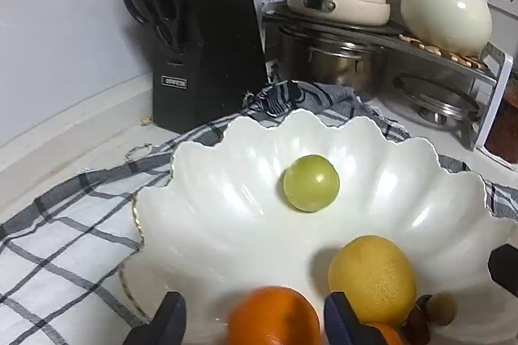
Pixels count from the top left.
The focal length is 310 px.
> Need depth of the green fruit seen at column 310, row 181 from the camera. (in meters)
Close to 0.253 meters.
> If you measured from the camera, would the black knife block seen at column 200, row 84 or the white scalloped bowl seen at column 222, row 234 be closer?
It's the white scalloped bowl.
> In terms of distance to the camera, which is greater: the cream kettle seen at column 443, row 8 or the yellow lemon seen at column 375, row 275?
The cream kettle, by depth.
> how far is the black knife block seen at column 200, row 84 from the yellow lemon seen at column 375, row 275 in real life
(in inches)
Roughly 11.2 inches.
